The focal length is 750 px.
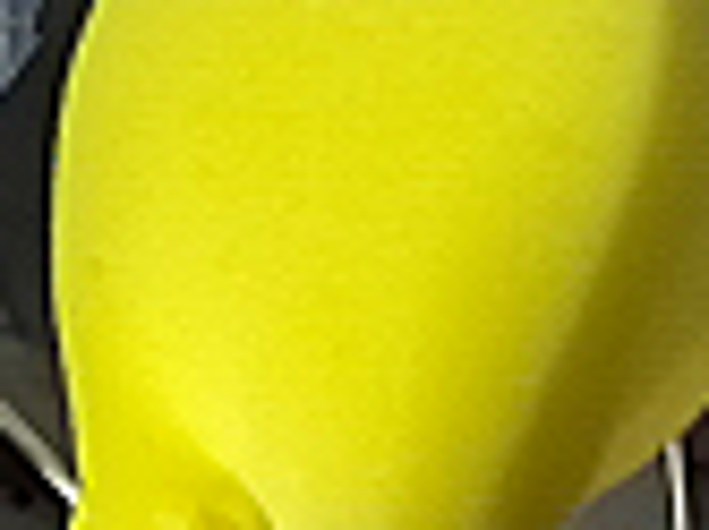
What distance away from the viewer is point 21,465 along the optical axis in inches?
12.15

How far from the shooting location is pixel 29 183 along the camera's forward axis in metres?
0.474

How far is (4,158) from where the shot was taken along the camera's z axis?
49.2cm

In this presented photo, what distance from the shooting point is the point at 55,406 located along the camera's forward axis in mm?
324
